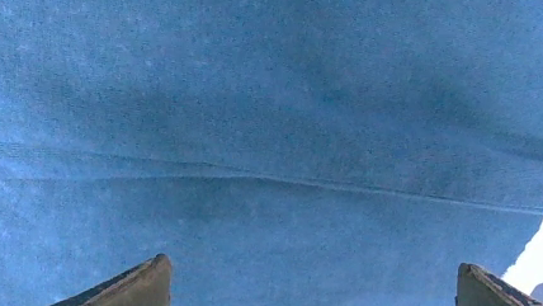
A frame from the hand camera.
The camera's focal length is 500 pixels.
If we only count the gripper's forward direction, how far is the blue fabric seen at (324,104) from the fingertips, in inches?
2.2 in
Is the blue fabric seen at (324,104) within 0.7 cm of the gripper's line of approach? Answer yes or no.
no
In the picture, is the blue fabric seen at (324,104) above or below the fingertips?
above
